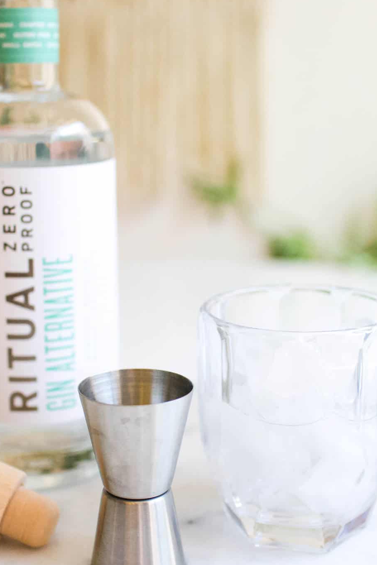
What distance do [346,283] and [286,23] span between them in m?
1.51

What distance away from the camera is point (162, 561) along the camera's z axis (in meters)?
0.40

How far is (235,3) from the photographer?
2.29 meters

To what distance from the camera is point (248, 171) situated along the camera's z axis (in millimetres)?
2374

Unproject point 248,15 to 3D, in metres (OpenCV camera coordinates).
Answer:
(0.18, -0.79, 2.29)

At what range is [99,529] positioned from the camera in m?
0.41

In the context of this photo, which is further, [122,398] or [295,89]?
[295,89]

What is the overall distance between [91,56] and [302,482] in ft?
7.02

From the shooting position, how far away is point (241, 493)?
43cm

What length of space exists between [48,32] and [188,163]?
1.95 meters

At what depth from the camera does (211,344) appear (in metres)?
0.43

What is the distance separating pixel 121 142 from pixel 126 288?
1.42 m

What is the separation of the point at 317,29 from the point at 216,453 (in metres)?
2.05

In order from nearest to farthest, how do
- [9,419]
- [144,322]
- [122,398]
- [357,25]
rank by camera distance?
[122,398]
[9,419]
[144,322]
[357,25]

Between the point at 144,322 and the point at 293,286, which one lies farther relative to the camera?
the point at 144,322

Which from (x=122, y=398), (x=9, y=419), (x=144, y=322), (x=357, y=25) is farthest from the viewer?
(x=357, y=25)

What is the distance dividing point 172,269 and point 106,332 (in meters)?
0.63

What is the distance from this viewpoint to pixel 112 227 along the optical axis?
0.52 meters

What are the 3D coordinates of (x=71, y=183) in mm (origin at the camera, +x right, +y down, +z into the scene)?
(-73, -62, 486)

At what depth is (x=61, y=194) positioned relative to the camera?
484 millimetres

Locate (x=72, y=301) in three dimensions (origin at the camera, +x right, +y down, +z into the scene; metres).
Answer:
(-0.07, 0.01, 0.50)

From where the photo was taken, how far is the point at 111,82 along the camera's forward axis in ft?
7.81

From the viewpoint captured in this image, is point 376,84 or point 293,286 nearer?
point 293,286
